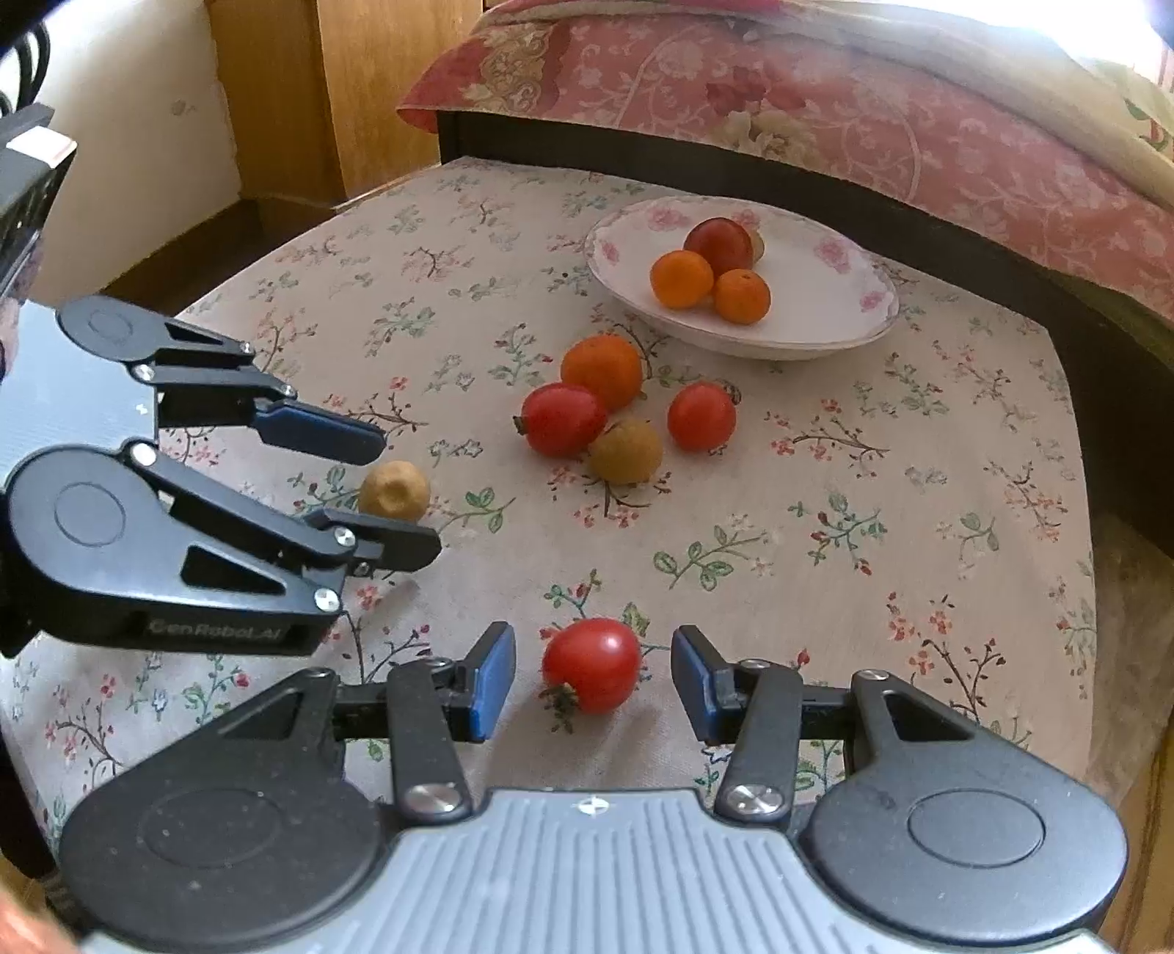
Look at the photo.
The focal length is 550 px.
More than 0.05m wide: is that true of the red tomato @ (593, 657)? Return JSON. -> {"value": false}
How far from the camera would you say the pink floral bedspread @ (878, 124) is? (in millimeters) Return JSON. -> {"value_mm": 284}
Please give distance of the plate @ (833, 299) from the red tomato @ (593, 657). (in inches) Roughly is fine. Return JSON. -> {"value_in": 11}
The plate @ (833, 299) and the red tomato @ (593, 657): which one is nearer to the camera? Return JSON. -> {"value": "red tomato"}
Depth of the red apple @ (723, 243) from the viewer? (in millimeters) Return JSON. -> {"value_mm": 276}
